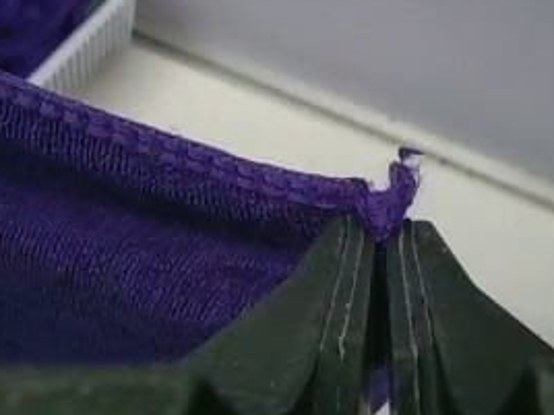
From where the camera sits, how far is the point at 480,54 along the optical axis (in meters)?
0.66

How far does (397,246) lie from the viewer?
0.12 metres

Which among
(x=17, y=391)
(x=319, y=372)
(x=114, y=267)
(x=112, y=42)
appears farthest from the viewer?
(x=112, y=42)

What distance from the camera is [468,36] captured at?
0.65 m

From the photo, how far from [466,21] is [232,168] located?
536mm

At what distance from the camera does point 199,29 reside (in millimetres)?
854

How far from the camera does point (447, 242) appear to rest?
27.83 inches

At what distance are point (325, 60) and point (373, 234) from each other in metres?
0.67

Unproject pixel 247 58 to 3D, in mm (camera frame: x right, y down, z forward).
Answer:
(-30, -153, 835)

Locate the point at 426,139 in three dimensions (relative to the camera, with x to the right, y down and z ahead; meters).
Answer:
(0.145, -0.066, 0.777)

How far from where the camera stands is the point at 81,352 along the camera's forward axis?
0.580 feet

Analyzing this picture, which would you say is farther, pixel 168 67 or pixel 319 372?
pixel 168 67

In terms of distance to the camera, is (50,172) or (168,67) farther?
(168,67)

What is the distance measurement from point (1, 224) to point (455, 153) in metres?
0.64

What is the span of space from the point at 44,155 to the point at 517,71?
55.6 centimetres

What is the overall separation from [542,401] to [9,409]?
2.1cm

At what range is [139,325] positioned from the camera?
0.541ft

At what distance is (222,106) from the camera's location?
0.80 metres

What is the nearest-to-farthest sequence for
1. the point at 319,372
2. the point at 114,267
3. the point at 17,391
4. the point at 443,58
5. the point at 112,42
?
the point at 17,391 → the point at 319,372 → the point at 114,267 → the point at 443,58 → the point at 112,42

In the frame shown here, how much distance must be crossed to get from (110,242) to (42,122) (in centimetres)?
2.6

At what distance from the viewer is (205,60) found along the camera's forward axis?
33.12 inches

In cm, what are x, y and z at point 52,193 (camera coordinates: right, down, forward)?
(-4.3, -0.3, 16.6)
